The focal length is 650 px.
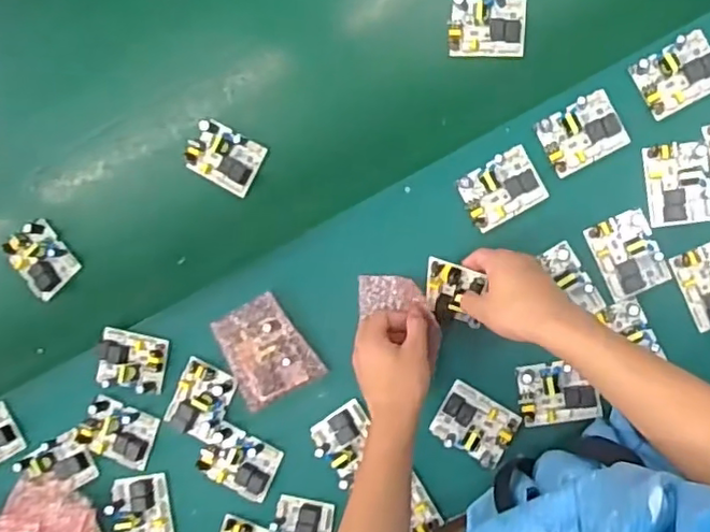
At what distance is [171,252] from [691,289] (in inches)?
23.67

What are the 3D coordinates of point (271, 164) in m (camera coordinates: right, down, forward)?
(-0.093, -0.123, 0.817)

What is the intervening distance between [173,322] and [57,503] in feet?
0.817

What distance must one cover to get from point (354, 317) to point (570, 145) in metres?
0.299

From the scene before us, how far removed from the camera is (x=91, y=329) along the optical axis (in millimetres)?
890

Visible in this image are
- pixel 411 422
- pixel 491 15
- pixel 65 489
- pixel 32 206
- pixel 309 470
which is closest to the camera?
pixel 411 422

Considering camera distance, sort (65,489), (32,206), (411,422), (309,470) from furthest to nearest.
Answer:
(32,206)
(65,489)
(309,470)
(411,422)

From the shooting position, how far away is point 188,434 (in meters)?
0.803

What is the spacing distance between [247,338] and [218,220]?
152mm

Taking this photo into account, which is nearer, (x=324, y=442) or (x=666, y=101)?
(x=666, y=101)

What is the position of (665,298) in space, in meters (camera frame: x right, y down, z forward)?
(0.316, 0.033, 0.616)

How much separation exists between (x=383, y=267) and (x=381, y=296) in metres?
0.032

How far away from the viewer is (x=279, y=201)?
2.665 feet

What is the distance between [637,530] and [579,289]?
1.095 feet

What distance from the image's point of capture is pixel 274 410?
77.9cm

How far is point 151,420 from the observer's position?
2.728ft

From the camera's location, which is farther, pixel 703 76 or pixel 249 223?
pixel 249 223

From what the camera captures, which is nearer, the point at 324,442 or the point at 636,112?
the point at 636,112

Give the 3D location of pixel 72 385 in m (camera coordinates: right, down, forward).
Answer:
(-0.333, 0.145, 0.893)

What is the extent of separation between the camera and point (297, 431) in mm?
768

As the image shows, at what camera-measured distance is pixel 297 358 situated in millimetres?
752

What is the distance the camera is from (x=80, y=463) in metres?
0.851

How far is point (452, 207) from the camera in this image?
0.690 meters
